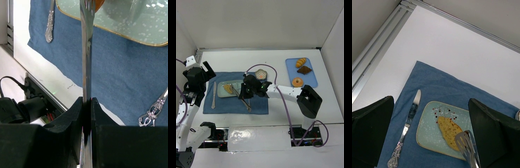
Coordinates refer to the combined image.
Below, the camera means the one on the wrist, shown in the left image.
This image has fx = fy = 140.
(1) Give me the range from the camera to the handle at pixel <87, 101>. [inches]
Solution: Approximately 4.9 in.
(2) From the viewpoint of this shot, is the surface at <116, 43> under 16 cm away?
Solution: no
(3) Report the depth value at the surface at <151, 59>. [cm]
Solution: Somewhere near 18.2 cm.
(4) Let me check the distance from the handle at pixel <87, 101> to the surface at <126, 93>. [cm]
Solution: Best guess: 11.9 cm.
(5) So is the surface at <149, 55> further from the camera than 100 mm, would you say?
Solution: yes
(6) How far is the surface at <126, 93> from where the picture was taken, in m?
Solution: The depth is 0.223 m.
